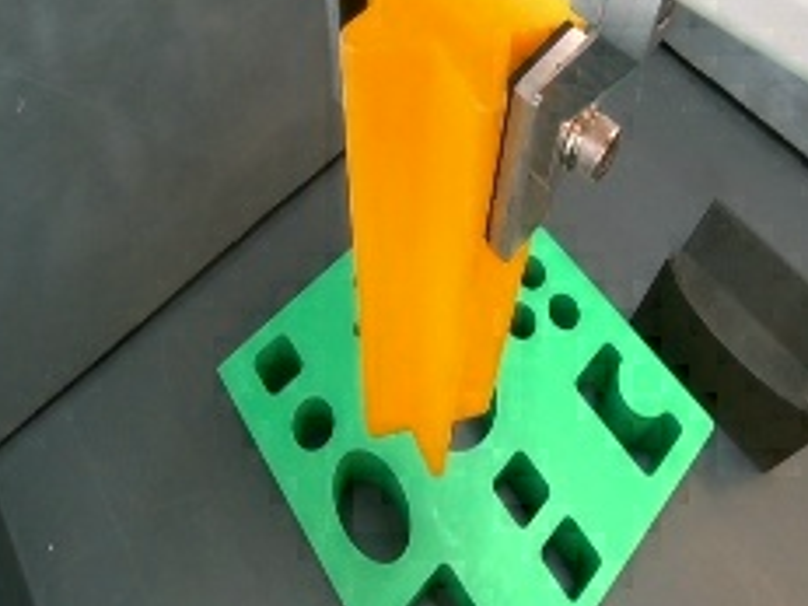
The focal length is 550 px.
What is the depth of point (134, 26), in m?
0.396
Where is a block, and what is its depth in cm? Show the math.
Pixel: (480, 576)
Edges: (327, 573), (621, 319)
Apparent span = sqrt((621 - 327)^2 + (573 - 319)^2) = 389 px
Actual span ≈ 22.9 cm
Depth = focal length * actual span / apparent span = 550 * 22.9 / 389 = 32.4 cm
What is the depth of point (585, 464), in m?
0.336
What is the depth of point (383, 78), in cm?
12.2
